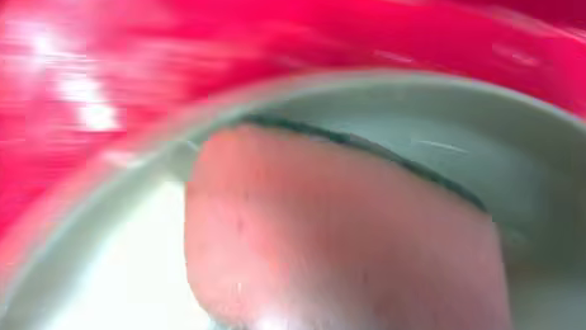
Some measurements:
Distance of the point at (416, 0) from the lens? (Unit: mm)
Approximately 99mm.

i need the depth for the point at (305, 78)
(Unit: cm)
Approximately 9.7cm.

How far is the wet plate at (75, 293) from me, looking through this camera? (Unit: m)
Approximately 0.094m.

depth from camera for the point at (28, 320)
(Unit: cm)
Approximately 9.4cm.

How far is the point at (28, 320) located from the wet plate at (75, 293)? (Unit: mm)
Approximately 13mm.

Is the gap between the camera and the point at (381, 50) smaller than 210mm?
Yes.

